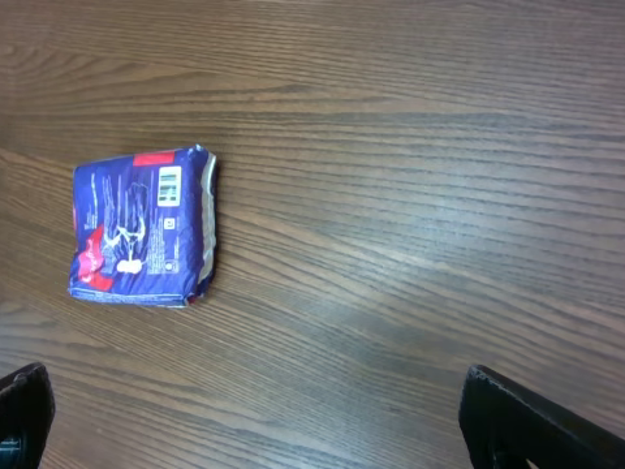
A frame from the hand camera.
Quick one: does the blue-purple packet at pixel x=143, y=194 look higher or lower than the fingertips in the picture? Higher.
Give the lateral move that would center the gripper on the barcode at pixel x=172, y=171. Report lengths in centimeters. Left 6.7 cm.
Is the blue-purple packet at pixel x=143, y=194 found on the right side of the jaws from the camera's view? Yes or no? No.
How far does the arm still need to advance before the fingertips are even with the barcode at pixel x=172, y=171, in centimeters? 25.6 cm.
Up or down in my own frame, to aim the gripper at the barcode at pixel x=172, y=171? Down.
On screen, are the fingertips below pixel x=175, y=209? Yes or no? Yes.
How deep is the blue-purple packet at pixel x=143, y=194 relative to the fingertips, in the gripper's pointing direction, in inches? 10.0 in.
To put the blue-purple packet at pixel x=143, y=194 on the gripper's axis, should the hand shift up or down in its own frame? Down.
